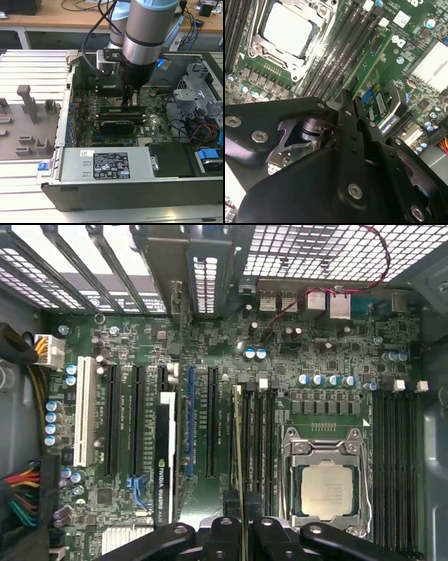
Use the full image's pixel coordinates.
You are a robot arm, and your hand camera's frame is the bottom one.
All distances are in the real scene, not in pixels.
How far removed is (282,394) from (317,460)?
0.061 meters

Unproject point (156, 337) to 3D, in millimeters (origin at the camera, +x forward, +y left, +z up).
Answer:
(235, 56, 50)

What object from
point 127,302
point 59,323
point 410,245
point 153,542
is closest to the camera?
point 153,542

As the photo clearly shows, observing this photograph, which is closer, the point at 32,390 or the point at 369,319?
the point at 32,390

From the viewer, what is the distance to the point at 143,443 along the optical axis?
8.96 inches

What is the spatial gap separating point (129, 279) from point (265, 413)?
14.2 centimetres

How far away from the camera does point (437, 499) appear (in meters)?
0.230

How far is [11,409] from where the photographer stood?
195 mm

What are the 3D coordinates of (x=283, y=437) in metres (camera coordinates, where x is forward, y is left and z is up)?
(0.233, -0.051, -0.034)

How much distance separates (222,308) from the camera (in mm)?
216

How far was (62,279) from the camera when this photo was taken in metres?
0.172

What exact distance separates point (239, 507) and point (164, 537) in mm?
52

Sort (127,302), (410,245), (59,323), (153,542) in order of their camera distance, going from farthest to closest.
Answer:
1. (59,323)
2. (127,302)
3. (410,245)
4. (153,542)

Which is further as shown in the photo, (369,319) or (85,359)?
(369,319)

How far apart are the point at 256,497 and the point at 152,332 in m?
0.157

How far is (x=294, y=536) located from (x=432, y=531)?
0.653 ft

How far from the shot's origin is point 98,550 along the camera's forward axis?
22.4 centimetres

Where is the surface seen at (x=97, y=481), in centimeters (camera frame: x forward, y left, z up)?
(22.6, 10.3, -6.9)

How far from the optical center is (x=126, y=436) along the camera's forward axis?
228mm

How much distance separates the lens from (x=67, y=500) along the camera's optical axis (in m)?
0.224

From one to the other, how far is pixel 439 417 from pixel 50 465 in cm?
31.9

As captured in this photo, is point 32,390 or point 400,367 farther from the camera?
point 400,367

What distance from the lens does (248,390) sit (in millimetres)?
217
